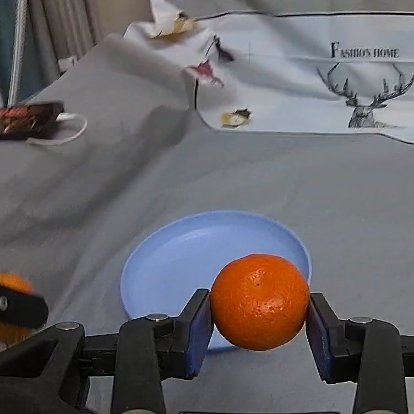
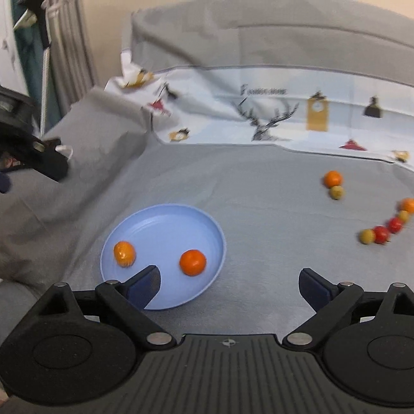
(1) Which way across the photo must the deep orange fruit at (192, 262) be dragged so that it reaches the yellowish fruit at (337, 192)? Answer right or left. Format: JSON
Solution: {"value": "right"}
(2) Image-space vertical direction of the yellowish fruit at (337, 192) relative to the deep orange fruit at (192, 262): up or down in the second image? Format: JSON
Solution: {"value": "up"}
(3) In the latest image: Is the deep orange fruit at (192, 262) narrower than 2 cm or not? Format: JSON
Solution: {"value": false}
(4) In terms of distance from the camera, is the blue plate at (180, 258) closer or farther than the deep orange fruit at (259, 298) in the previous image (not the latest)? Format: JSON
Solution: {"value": "farther"}
